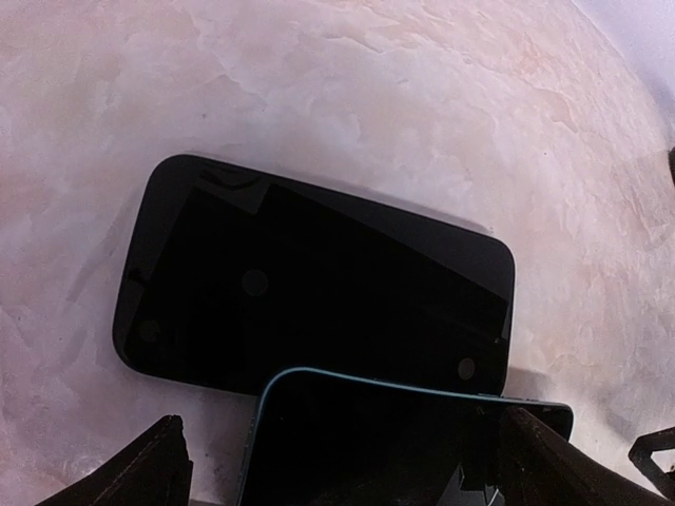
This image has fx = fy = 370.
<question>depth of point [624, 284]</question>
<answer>20.4 cm</answer>
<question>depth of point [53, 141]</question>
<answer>10.2 cm</answer>
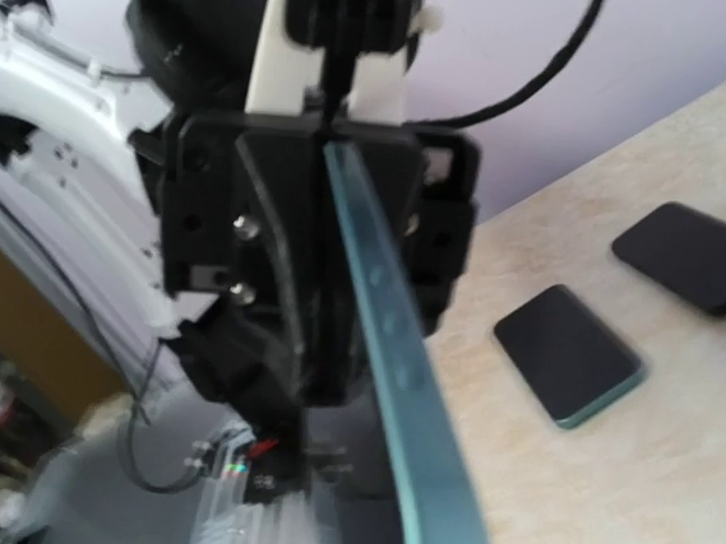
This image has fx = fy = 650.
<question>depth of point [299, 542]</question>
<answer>47.0 cm</answer>
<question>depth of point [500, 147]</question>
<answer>70.7 cm</answer>
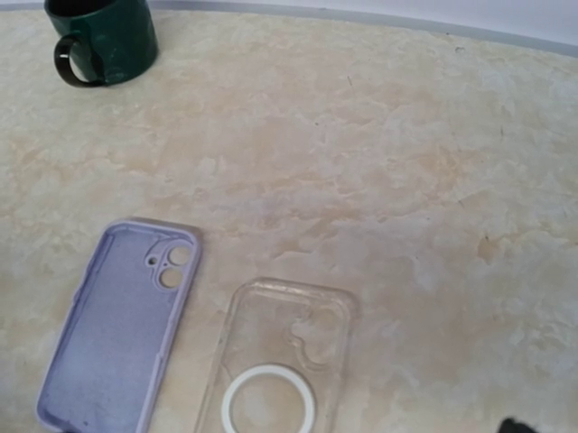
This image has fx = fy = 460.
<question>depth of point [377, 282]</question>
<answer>30.1 cm</answer>
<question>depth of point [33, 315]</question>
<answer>30.1 cm</answer>
